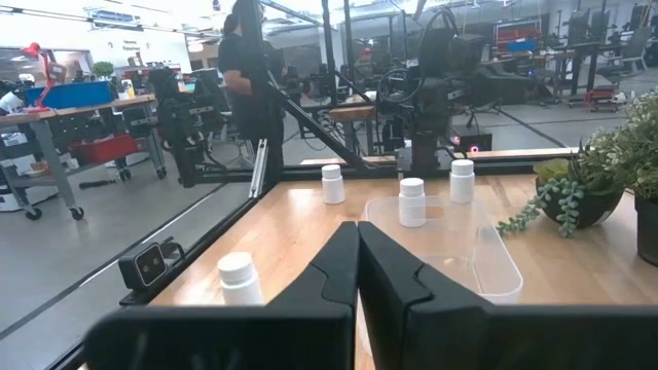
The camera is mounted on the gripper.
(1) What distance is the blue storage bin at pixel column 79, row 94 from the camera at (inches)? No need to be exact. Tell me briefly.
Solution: Estimated at 103 inches.
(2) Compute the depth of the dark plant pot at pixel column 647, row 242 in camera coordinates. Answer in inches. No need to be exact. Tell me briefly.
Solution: I'd estimate 15 inches.
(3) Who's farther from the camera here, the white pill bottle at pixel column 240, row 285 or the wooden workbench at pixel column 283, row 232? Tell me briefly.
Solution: The wooden workbench.
